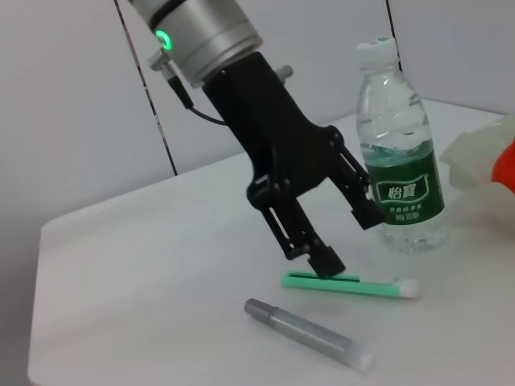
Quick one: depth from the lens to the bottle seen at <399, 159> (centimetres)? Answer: It's 46.4 centimetres away.
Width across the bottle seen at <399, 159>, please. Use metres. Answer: The bottle seen at <399, 159>: about 0.059 metres.
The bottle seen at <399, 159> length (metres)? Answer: close to 0.180 metres
